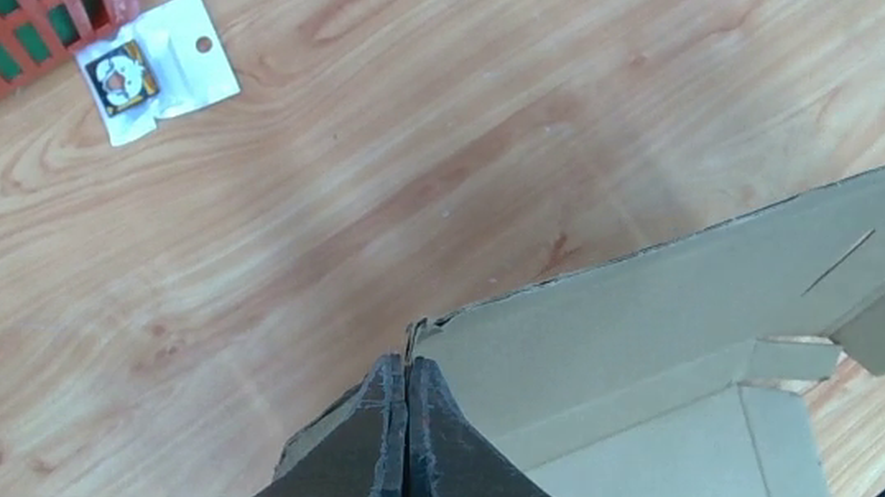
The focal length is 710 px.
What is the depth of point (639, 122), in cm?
36.8
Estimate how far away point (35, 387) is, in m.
0.316
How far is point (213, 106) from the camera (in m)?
0.337
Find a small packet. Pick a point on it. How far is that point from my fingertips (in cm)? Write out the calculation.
Where the fingertips would meet: at (407, 373), depth ≈ 14.9 cm
Small packet: at (157, 69), depth ≈ 32.8 cm
Ahead = object depth - fingertip depth = 32.8 - 14.9 = 17.9 cm
Right of the fingertips ≈ -11.8 cm
Down from the fingertips ≈ -11.9 cm
Distance = √(ahead² + right² + down²) = √(17.9² + (-11.8)² + (-11.9)²) = 24.5 cm
